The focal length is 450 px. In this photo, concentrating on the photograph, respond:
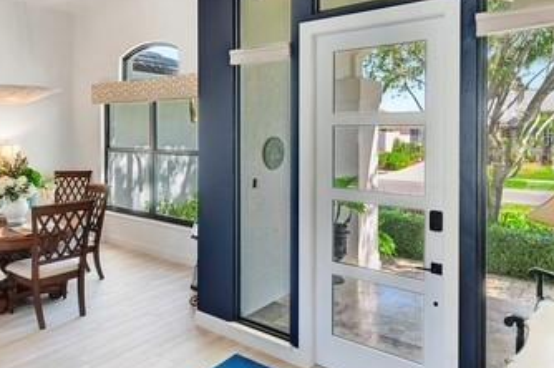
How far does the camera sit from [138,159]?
19.7 feet

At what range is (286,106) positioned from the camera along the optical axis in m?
3.13

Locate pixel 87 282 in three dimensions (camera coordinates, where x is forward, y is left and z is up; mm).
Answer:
(4823, 2007, -1011)

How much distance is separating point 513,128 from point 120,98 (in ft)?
15.9

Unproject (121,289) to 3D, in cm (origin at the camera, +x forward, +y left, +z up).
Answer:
(464, 157, -103)

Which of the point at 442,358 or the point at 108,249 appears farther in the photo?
the point at 108,249

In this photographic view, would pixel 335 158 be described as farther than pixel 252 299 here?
No

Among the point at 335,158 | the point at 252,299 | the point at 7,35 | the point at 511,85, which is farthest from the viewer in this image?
the point at 7,35

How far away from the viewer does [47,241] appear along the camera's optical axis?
3704mm

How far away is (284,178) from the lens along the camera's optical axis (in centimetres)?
324

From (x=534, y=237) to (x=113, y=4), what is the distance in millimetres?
5665

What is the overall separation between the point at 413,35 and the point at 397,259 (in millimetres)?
1309

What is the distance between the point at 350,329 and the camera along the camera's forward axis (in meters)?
3.00

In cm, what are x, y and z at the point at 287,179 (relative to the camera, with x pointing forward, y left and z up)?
(320, -7, 4)

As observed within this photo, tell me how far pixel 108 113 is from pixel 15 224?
2.56 metres

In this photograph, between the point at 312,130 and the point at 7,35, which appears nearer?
the point at 312,130

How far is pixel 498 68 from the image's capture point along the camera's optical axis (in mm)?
2277

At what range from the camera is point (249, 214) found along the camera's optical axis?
3472 mm

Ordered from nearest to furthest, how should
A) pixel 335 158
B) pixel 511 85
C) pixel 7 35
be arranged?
pixel 511 85 → pixel 335 158 → pixel 7 35

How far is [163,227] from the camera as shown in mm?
5671

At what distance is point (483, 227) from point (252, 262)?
1.75 m

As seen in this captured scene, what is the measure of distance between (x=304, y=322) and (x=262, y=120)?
1432mm

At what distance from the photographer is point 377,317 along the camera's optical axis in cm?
290
